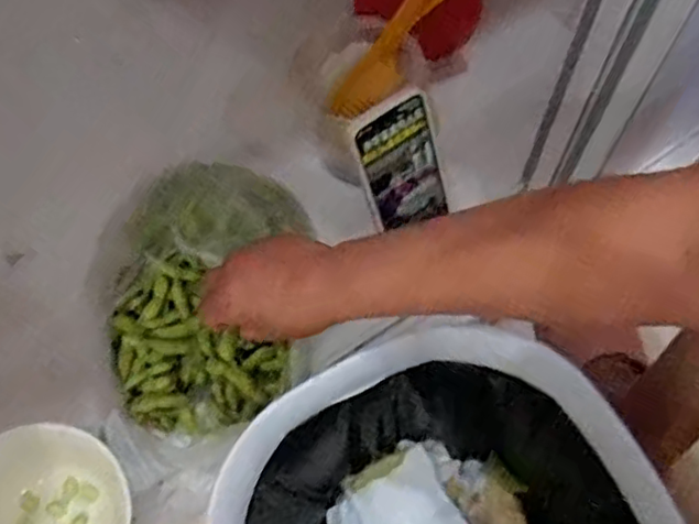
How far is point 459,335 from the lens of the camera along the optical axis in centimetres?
46.9

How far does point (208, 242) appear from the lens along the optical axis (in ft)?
1.983

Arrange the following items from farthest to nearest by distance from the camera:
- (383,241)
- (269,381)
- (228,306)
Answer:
(269,381) > (228,306) > (383,241)

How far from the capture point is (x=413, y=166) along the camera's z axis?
630 mm

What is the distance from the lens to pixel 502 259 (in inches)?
14.37

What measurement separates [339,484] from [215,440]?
133 mm

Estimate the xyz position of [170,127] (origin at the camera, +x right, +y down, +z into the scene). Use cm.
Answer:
(-21.5, -16.2, 84.0)

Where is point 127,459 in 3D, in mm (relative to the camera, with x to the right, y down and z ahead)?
(-174, 155, 548)

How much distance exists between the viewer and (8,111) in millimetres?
795

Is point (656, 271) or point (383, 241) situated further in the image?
point (383, 241)

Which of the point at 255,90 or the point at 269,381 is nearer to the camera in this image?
the point at 269,381

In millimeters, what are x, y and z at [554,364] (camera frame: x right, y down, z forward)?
(133, 67, 456)

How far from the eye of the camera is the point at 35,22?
766 millimetres

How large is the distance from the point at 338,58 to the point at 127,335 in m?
0.325

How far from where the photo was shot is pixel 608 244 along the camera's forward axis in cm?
32.5

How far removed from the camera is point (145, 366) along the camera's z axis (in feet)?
2.008

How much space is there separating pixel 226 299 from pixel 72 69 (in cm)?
45.5

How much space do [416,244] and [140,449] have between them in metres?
0.301

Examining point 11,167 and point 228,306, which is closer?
point 228,306

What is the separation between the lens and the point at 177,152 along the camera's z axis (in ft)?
2.788

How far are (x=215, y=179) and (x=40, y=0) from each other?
319 millimetres

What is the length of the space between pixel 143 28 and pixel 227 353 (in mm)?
410

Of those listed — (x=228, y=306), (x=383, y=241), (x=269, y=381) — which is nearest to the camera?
(x=383, y=241)
